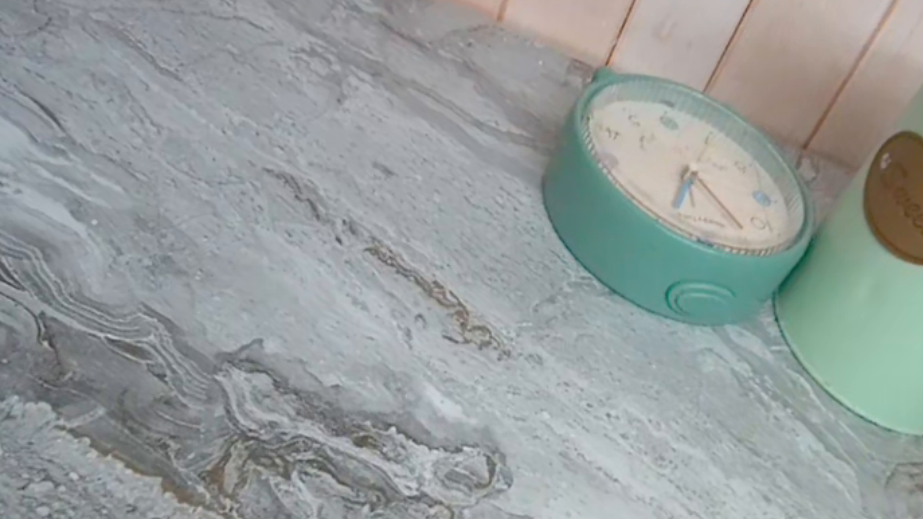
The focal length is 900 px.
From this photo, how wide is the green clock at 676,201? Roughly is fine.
4 inches
